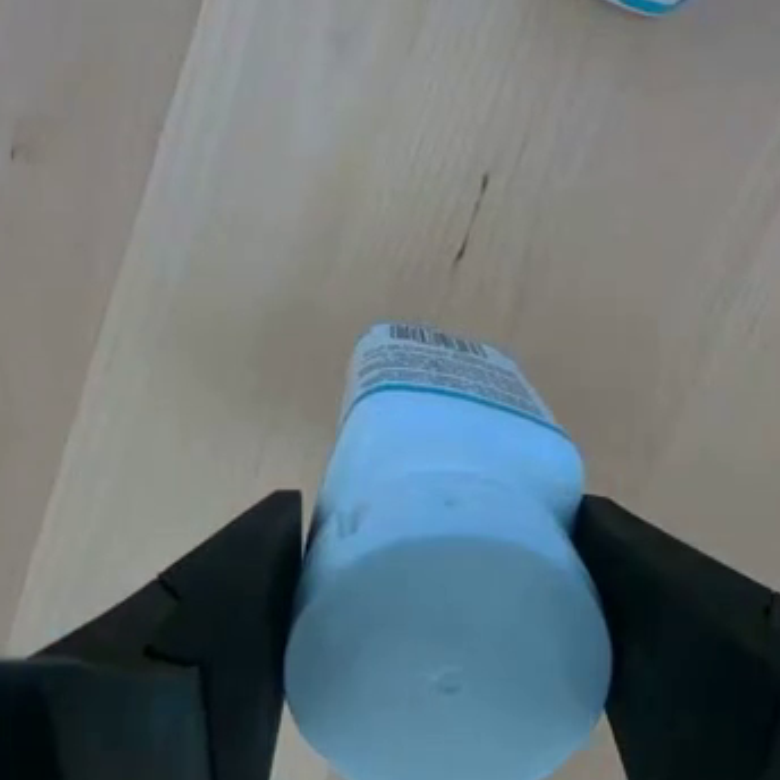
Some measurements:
**Question:** Where is the white bottle left-right relative to the gripper fingers, and how far? Tell me briefly.
**Answer:** It's 0.2 cm to the left.

**Question:** From where this photo was taken, how far away is the white bottle? Tell me briefly.
**Answer:** Somewhere near 8.4 cm.

